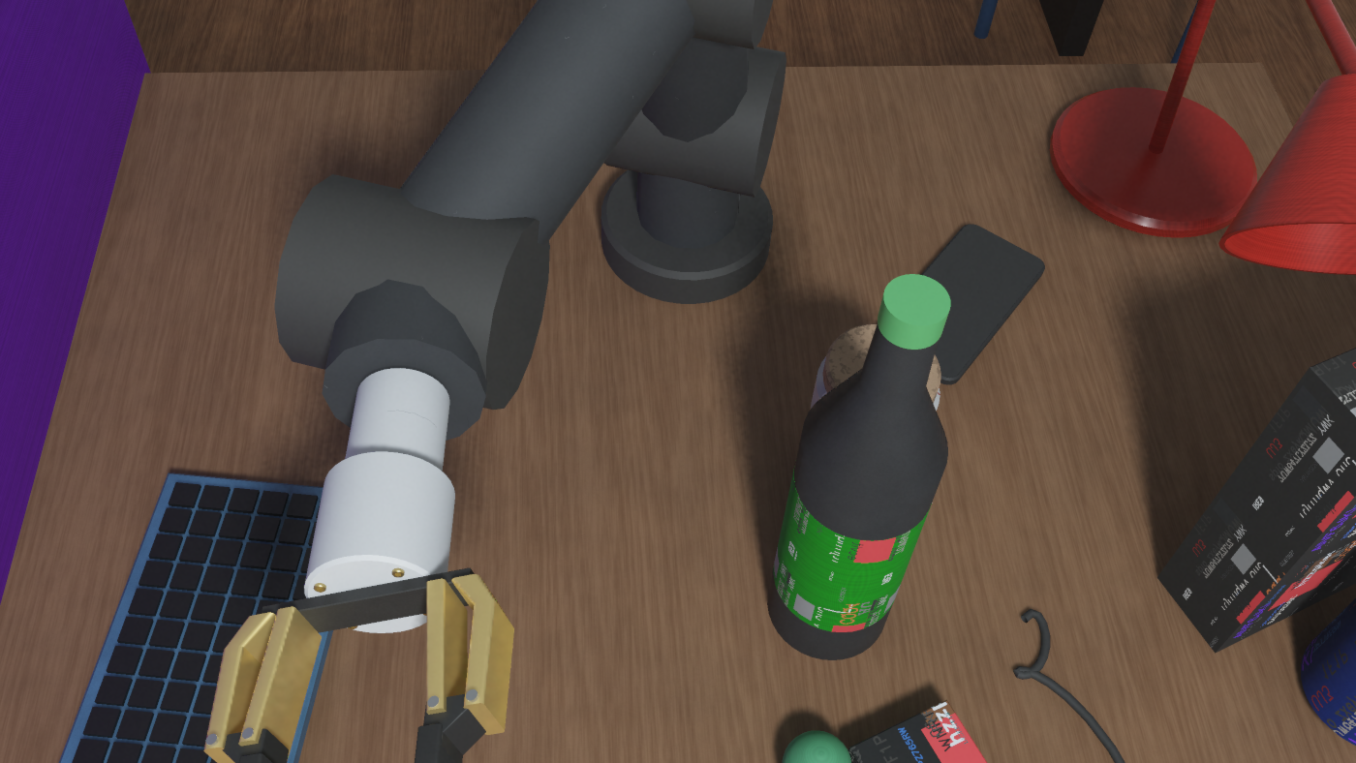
I need to know which is nearer the camera, the phone at x=978, y=293 or the bottle at x=863, y=484.
Pretty sure it's the bottle.
Nearer to camera: point x=426, y=127, or point x=461, y=498?
Point x=461, y=498 is nearer the lens.
What's the straight distance from point x=179, y=727 over to the phone at x=978, y=293? No need to be exact.
My estimate is 62 cm.
What's the distance to point x=179, y=727 from the camera position? No need to be exact.
Depth: 74 cm.
